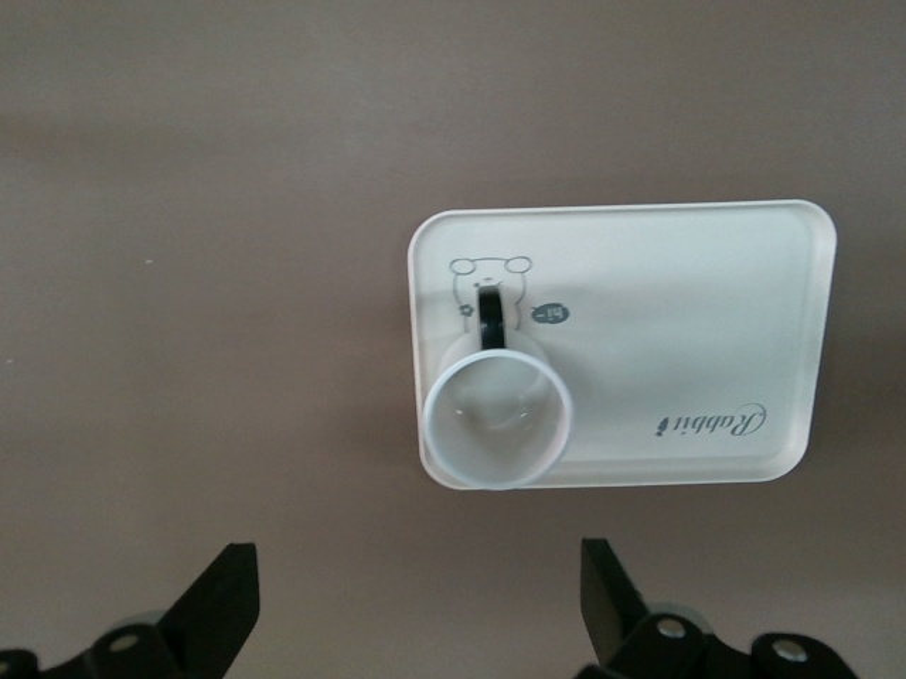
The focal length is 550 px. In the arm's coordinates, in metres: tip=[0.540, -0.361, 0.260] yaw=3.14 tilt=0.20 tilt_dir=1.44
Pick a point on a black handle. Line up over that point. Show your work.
Black handle: pixel (489, 296)
Going straight down, the gripper lands at: (447, 364)
Gap right in the image ~ 0.028 m
Gap up in the image ~ 0.030 m
Image right, in the arm's axes = (cos(yaw), sin(yaw)) = (cos(3.14), sin(3.14)) = (-1.000, 0.002)
Image up, in the arm's axes = (-sin(yaw), cos(yaw)) = (-0.002, -1.000)
Move = gap right * image right + gap up * image up = 0.028 * (-1.000, 0.002) + 0.030 * (-0.002, -1.000) = (-0.028, -0.030) m
New position = tip + move = (0.540, -0.361) + (-0.028, -0.030) = (0.512, -0.391) m
Distance to move = sqrt((-0.028)**2 + (-0.030)**2) = 0.041 m
Already lined up (within 0.02 m)? 0.041 >= 0.02, so no
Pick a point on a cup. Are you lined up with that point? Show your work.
Cup: pixel (499, 406)
Going straight down, the gripper lands at: (447, 364)
Gap right in the image ~ 0.036 m
Gap up in the image ~ -0.062 m
Image right, in the arm's axes = (cos(yaw), sin(yaw)) = (cos(3.14), sin(3.14)) = (-1.000, 0.002)
Image up, in the arm's axes = (-sin(yaw), cos(yaw)) = (-0.002, -1.000)
Move = gap right * image right + gap up * image up = 0.036 * (-1.000, 0.002) + (-0.062) * (-0.002, -1.000) = (-0.036, 0.062) m
New position = tip + move = (0.540, -0.361) + (-0.036, 0.062) = (0.504, -0.299) m
Distance to move = sqrt((-0.036)**2 + 0.062**2) = 0.072 m
Lined up (within 0.02 m)? 0.072 >= 0.02, so no
